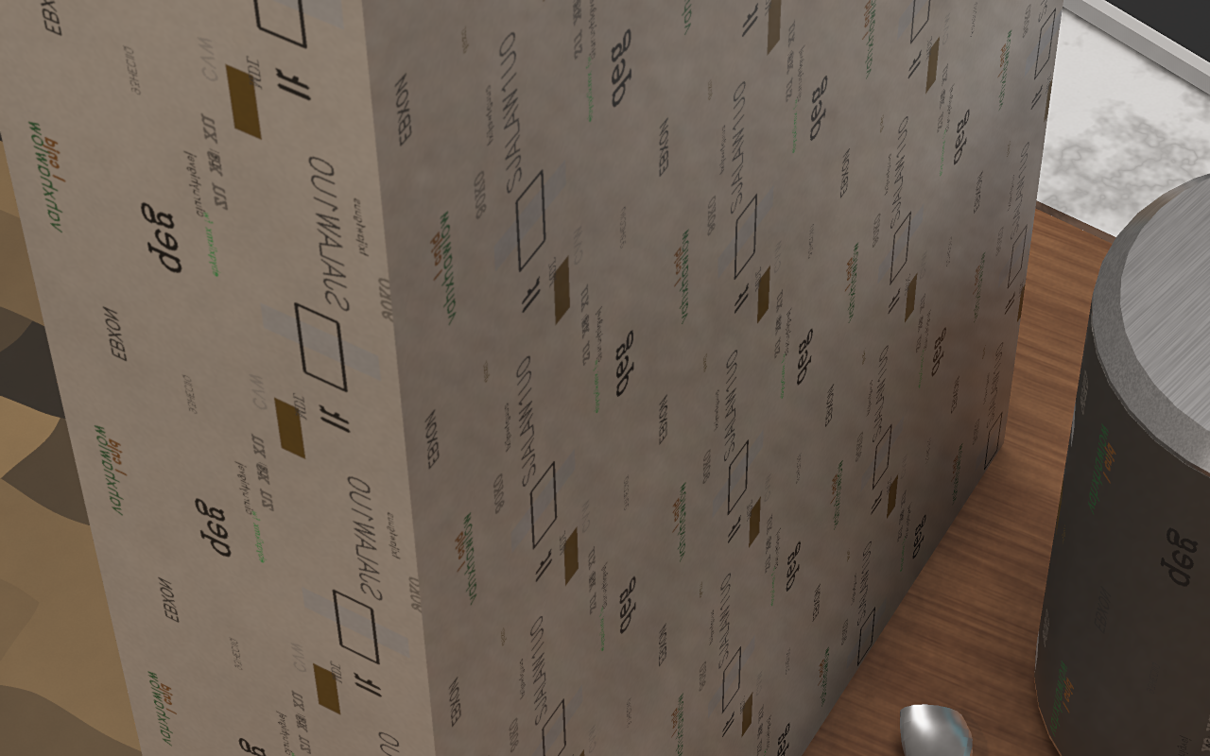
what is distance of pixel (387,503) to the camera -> About 36.9 cm
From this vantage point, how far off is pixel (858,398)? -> About 52.0 cm
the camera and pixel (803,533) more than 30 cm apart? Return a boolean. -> True
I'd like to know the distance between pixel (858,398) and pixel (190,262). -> About 18.7 cm
